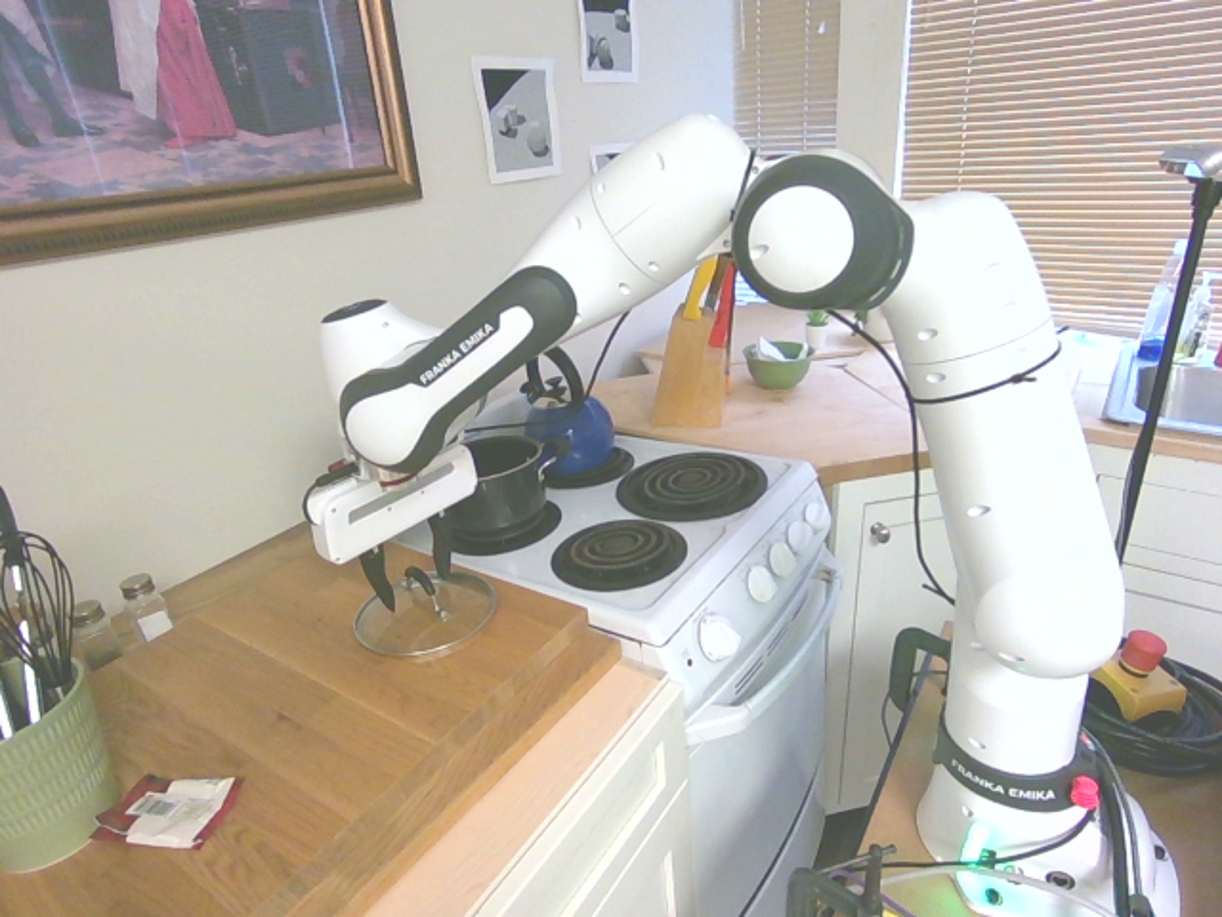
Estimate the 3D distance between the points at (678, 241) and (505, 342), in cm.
16.2
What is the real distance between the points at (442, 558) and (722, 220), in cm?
53.8
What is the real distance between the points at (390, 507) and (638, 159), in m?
0.460
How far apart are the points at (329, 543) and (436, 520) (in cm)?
14.0
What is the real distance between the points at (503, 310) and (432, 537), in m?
0.395
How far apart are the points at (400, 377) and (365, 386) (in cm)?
3.6
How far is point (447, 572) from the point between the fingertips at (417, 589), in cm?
4.1
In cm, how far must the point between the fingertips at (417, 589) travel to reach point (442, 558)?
4.6
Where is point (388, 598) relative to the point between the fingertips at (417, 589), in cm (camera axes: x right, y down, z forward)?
-2.2, 0.4, -4.3
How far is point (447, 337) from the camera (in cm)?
63.6
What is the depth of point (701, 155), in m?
0.570
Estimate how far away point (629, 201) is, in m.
0.592
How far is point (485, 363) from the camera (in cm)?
63.6
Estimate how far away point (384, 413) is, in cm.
65.9
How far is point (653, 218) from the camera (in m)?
0.590
